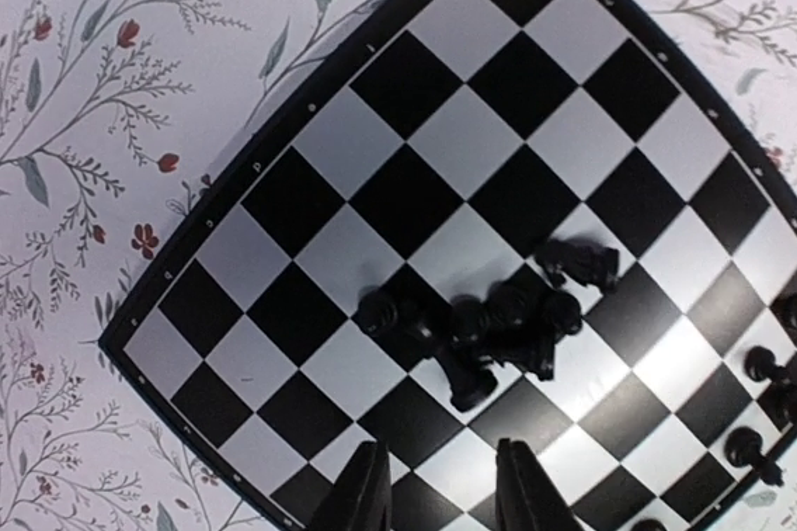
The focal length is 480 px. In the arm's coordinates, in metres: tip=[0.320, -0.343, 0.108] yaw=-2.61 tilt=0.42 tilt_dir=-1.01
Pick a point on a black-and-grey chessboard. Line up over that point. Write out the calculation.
Black-and-grey chessboard: pixel (507, 108)
Going straight down, the gripper lands at: (446, 356)
Error right in the picture ≈ 0.023 m
Error up in the picture ≈ 0.091 m
Picture right, in the arm's axes = (cos(yaw), sin(yaw)) = (cos(-2.61), sin(-2.61)) = (-0.862, -0.507)
Picture up, in the arm's axes = (-sin(yaw), cos(yaw)) = (0.507, -0.862)
Move = error right · picture right + error up · picture up = 0.023 · (-0.862, -0.507) + 0.091 · (0.507, -0.862) = (0.026, -0.090) m
Goal = tip + move = (0.320, -0.343) + (0.026, -0.090) = (0.346, -0.433) m
Length of the move = √(0.026² + (-0.090)²) = 0.094 m
Lined up already (within 0.02 m)? 0.094 ≥ 0.02, so no
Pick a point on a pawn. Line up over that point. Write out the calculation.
Pawn: pixel (744, 443)
Going straight down, the gripper lands at: (446, 356)
Error right in the picture ≈ 0.135 m
Error up in the picture ≈ -0.053 m
Picture right, in the arm's axes = (cos(yaw), sin(yaw)) = (cos(-2.61), sin(-2.61)) = (-0.862, -0.507)
Picture up, in the arm's axes = (-sin(yaw), cos(yaw)) = (0.507, -0.862)
Move = error right · picture right + error up · picture up = 0.135 · (-0.862, -0.507) + (-0.053) · (0.507, -0.862) = (-0.143, -0.023) m
Goal = tip + move = (0.320, -0.343) + (-0.143, -0.023) = (0.177, -0.366) m
Length of the move = √((-0.143)² + (-0.023)²) = 0.145 m
Lined up already (within 0.02 m)? 0.145 ≥ 0.02, so no
